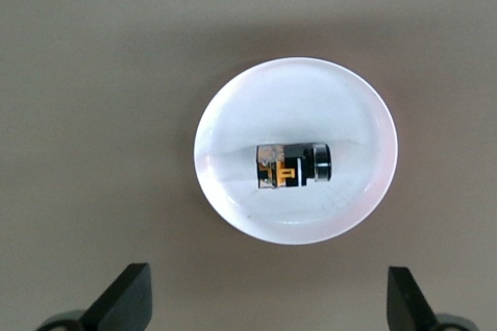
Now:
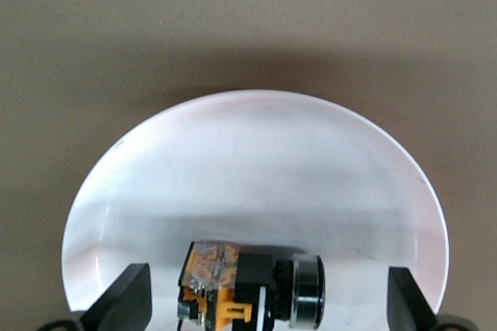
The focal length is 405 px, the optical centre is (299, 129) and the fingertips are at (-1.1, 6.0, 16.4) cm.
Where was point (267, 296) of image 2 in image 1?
[301, 162]
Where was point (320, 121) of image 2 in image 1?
[319, 71]
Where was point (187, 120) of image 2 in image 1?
[247, 79]
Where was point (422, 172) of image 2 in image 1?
[379, 95]
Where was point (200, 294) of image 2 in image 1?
[267, 166]
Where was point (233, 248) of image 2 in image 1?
[280, 146]
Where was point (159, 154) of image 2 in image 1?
[234, 100]
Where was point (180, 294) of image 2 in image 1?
[257, 167]
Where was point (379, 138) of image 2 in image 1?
[352, 78]
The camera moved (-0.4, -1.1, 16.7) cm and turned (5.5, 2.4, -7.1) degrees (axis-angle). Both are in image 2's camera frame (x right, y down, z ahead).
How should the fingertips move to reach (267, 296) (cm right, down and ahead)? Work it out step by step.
Match in image 1: (301, 162)
Lens distortion: small
Without the rotation = (301, 162) rotated by (-5.5, -2.4, 7.1) degrees = (277, 200)
Shift in y = 200 - 296 = -96 px
Pixels from centre = 200 - 129 = 71 px
Depth = (focal length × move down - pixels from centre × move ahead) / shift = (405 × (-1.1) - 71 × 16.7) / (-96) = (-445.5 - 1185.7) / (-96) = -1631.2 / (-96) = 17.0 cm
Right of the camera = (x - centre x) × depth / focal length = (267 - 299) × 17.0 / 405 = -1.3 cm
Down from the camera = (y - centre y) × depth / focal length = (296 - 129) × 17.0 / 405 = 7.0 cm
From the fingertips = (right, down, depth) - fingertips = (-1.3, 7.0, 17.0) - (-1.1, 6.0, 16.4) = (-0.2, 1.0, 0.6) cm
Is that point where the fingertips would close? maybe
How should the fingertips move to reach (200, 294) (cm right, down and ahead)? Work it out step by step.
Match in image 1: (267, 166)
Lens distortion: small
Without the rotation = (267, 166) rotated by (-5.5, -2.4, 7.1) degrees = (243, 200)
Shift in y = 200 - 294 = -94 px
Pixels from centre = 200 - 129 = 71 px
Depth = (focal length × move down - pixels from centre × move ahead) / shift = (405 × (-1.1) - 71 × 16.7) / (-94) = (-445.5 - 1185.7) / (-94) = -1631.2 / (-94) = 17.4 cm
Right of the camera = (x - centre x) × depth / focal length = (200 - 299) × 17.4 / 405 = -4.3 cm
Down from the camera = (y - centre y) × depth / focal length = (294 - 129) × 17.4 / 405 = 7.1 cm
From the fingertips = (right, down, depth) - fingertips = (-4.3, 7.1, 17.4) - (-1.1, 6.0, 16.4) = (-3.2, 1.1, 1.0) cm
Is that point where the fingertips would close? maybe
